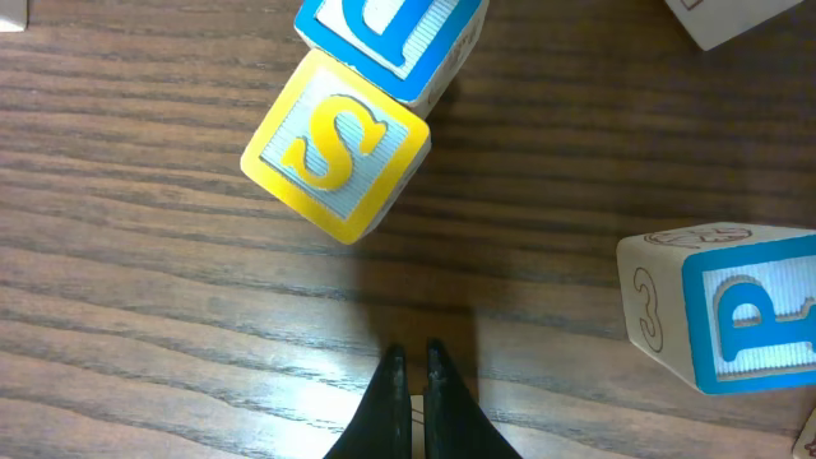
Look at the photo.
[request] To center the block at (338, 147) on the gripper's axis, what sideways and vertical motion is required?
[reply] 1.3 centimeters left / 5.1 centimeters up
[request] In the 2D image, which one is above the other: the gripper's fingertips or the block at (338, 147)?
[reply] the block at (338, 147)
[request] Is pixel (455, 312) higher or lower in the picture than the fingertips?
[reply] higher
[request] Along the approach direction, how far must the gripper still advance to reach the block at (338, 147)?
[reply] 1.1 centimeters
